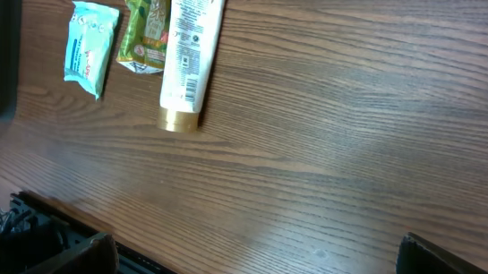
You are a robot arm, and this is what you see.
<question>Hit the teal packet located at 95,17 from its right side, as seen in the image: would it move toward the picture's middle?</question>
<answer>No</answer>
<question>Would shoving the teal packet located at 95,17 leftward bring it closer to the middle of the picture?</question>
<answer>No</answer>
<question>Where should a highlight box go to cover the green packet located at 141,55, right or left?</question>
<answer>Left</answer>
